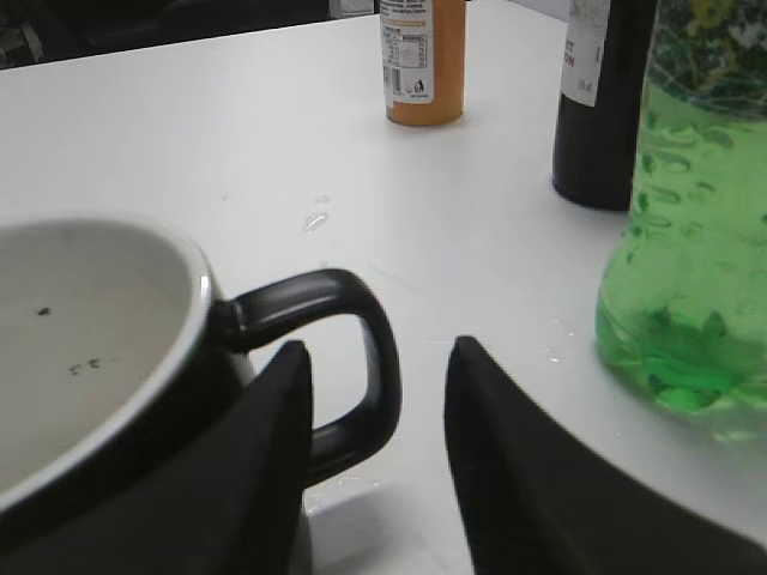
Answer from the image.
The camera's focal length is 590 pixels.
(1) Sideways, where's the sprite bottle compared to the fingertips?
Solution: right: 84 mm
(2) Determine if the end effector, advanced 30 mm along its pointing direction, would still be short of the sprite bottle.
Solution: yes
